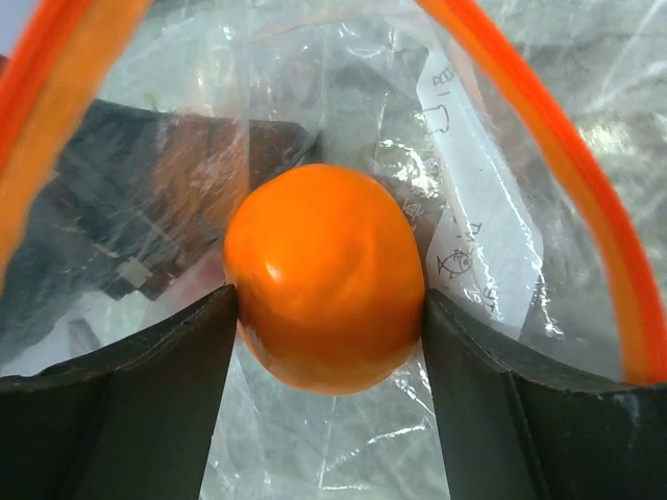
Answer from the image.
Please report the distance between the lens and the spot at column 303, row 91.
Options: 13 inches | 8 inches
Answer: 8 inches
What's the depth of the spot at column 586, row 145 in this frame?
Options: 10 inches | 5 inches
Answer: 5 inches
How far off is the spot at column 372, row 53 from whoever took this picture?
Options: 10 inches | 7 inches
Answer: 7 inches
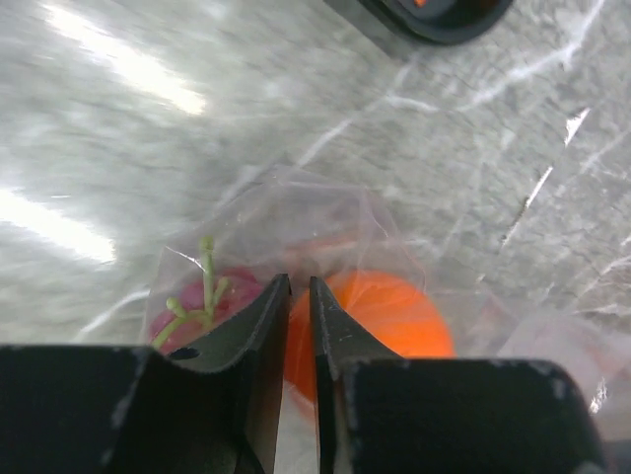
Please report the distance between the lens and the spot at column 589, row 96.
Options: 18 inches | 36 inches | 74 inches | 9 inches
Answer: 9 inches
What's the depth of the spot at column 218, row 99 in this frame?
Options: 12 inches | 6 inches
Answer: 6 inches
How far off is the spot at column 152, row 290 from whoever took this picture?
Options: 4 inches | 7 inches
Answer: 7 inches
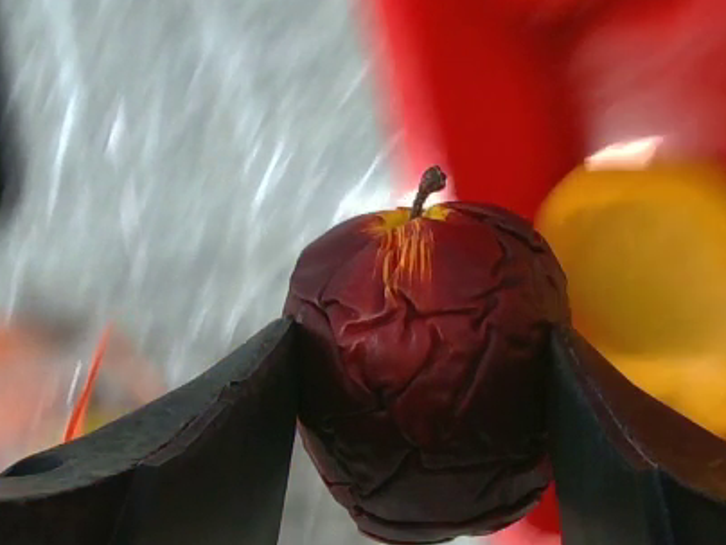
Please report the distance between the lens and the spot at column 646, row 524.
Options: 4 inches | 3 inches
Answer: 3 inches
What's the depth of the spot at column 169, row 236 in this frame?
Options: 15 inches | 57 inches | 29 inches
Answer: 15 inches
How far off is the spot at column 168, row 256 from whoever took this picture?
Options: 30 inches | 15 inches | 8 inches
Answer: 15 inches
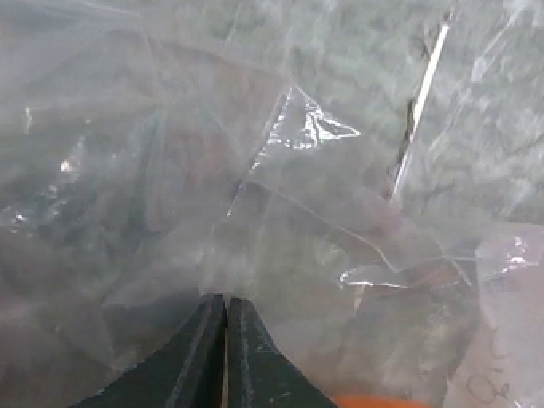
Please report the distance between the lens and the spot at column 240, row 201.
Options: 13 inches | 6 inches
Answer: 6 inches
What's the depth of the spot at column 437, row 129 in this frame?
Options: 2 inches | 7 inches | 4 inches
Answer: 7 inches
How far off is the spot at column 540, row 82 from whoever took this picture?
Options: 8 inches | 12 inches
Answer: 8 inches
